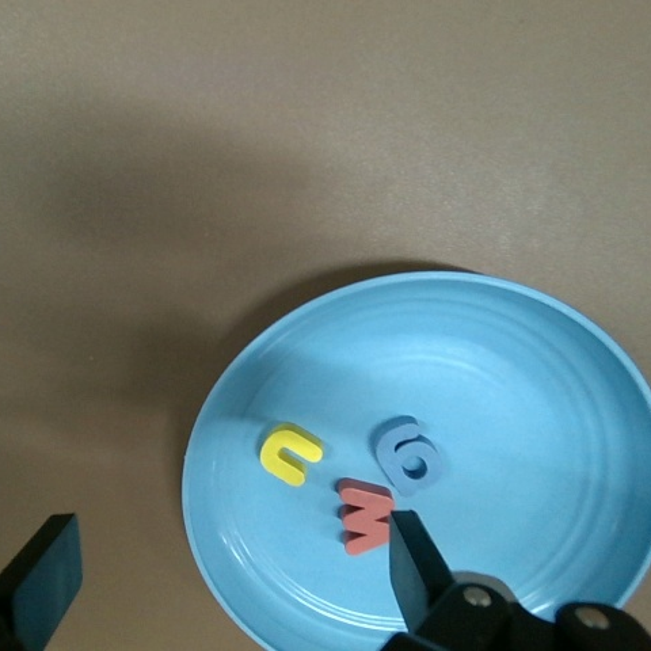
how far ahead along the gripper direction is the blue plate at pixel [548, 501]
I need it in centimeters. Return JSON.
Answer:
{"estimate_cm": 6.6}
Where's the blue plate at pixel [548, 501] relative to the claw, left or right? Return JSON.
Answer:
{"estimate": "right"}
